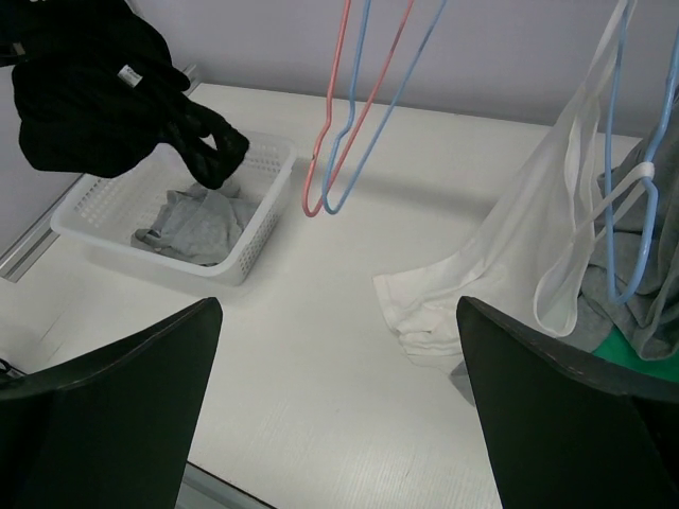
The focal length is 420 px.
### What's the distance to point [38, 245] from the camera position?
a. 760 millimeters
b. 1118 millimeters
a

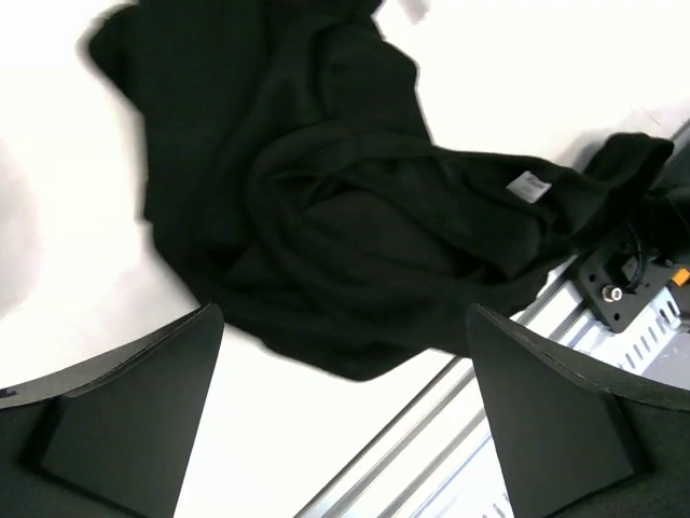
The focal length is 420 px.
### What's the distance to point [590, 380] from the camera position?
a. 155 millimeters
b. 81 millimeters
b

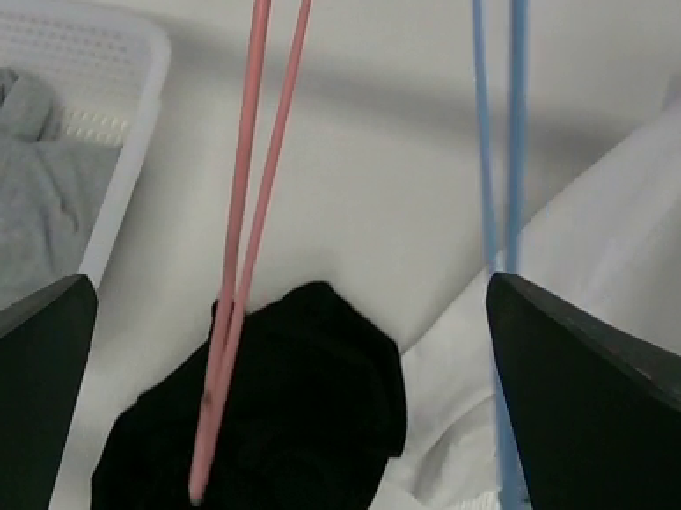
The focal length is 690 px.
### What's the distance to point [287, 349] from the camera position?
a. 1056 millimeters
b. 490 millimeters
b

